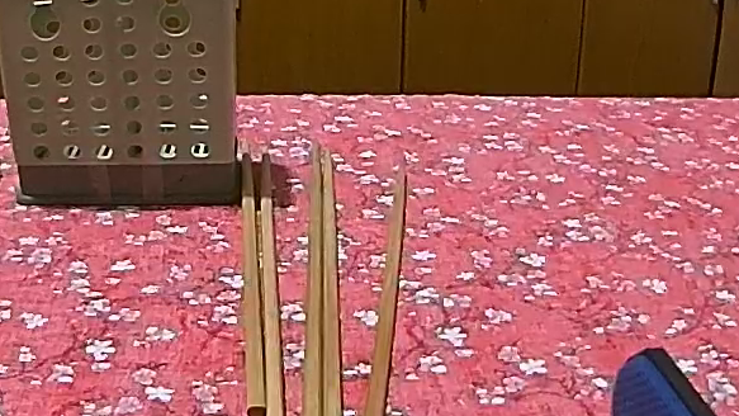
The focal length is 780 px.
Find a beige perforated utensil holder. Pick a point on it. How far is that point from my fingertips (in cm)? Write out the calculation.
Where the fingertips would meet: pixel (296, 353), depth ~ 12.9 cm
Beige perforated utensil holder: pixel (112, 38), depth ~ 40.1 cm
Ahead = object depth - fingertip depth = 40.1 - 12.9 = 27.2 cm
Right of the fingertips ~ -9.4 cm
Down from the fingertips ~ -8.8 cm
Total distance = sqrt(ahead**2 + right**2 + down**2) = sqrt(27.2**2 + (-9.4)**2 + (-8.8)**2) = 30.1 cm
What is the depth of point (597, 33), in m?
1.67
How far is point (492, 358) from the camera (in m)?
0.30
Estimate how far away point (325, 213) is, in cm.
41.8
